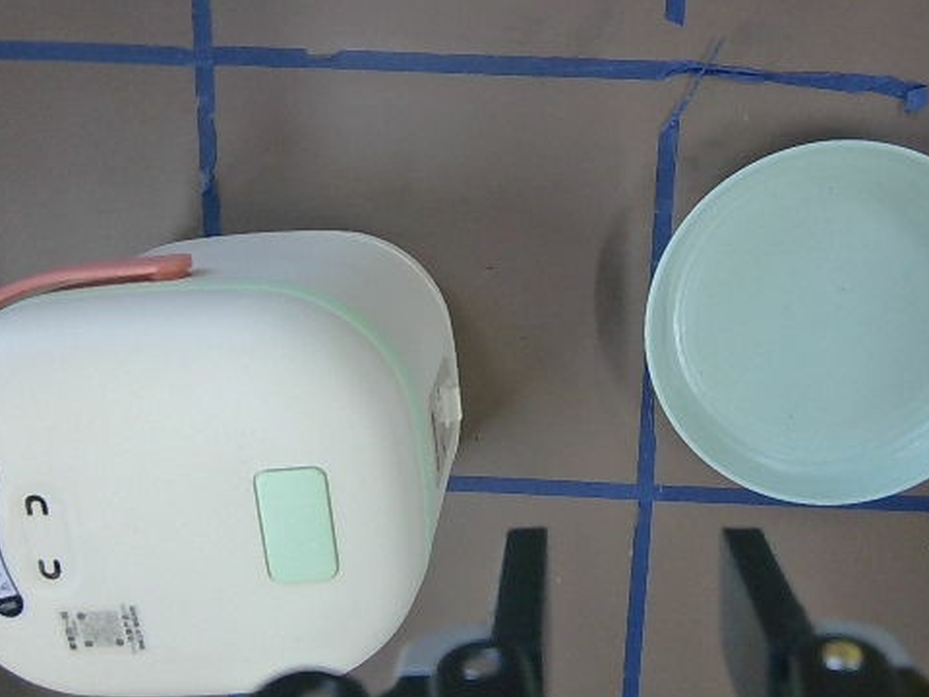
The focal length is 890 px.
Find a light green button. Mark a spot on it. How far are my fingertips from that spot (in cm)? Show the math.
Where the fingertips would meet: at (635, 590), depth ≈ 16.0 cm
Light green button: at (295, 500), depth ≈ 32.1 cm
Forward = object depth − fingertip depth = 32.1 − 16.0 = 16.1 cm
Right of the fingertips ≈ -11.1 cm
Down from the fingertips ≈ 2.9 cm
Total distance = √(forward² + right² + down²) = √(16.1² + (-11.1)² + 2.9²) = 19.8 cm
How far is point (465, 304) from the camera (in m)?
0.498
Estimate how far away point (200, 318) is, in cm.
31.9
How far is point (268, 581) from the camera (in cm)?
32.8
